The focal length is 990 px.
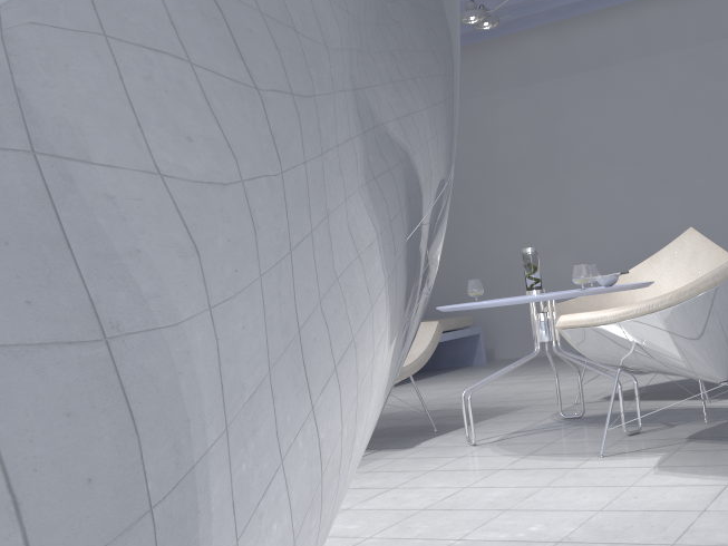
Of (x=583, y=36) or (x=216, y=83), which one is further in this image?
(x=583, y=36)

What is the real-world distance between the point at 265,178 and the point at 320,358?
10 cm

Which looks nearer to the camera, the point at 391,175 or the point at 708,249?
the point at 391,175

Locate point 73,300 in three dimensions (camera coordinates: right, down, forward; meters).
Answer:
(-0.07, 0.01, 0.23)

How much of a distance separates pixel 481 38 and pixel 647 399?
3939 mm

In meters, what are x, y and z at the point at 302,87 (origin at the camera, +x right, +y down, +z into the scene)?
(-0.02, -0.05, 0.27)

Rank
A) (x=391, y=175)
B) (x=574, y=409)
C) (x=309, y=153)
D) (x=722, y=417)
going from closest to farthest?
1. (x=309, y=153)
2. (x=391, y=175)
3. (x=722, y=417)
4. (x=574, y=409)

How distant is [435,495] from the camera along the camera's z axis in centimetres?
287

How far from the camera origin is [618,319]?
9.62ft

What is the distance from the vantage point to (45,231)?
0.21m

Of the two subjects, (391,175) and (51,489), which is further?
(391,175)

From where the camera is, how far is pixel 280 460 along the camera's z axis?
359 mm

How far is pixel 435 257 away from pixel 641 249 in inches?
287

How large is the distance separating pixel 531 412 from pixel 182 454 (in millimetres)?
4286

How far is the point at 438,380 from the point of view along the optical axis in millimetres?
6752

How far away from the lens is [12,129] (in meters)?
0.20

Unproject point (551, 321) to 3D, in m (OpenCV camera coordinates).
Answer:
(0.71, 0.19, 3.75)

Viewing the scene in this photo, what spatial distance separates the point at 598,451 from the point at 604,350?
15.2 inches

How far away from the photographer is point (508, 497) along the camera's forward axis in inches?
107

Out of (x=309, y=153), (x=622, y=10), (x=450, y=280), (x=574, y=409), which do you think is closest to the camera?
(x=309, y=153)

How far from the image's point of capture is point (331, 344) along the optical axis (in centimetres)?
36

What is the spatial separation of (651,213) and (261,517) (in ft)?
24.2

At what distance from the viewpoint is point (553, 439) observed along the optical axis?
11.9ft
